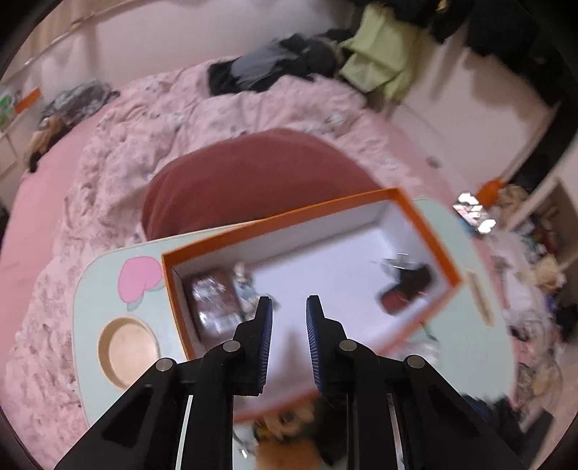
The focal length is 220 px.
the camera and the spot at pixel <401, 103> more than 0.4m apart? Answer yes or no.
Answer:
Yes.
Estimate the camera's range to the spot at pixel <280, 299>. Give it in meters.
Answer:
0.203m.
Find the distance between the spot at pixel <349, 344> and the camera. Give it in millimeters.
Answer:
75mm.
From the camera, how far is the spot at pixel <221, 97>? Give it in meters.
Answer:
0.489m.
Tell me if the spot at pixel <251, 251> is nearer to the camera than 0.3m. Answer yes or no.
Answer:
Yes.
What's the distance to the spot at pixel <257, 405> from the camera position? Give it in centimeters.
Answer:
15.2cm.
